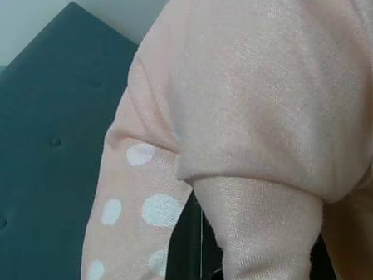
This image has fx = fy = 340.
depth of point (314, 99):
63 millimetres
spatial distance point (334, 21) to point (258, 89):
21 millimetres
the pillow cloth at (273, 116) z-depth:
64 millimetres
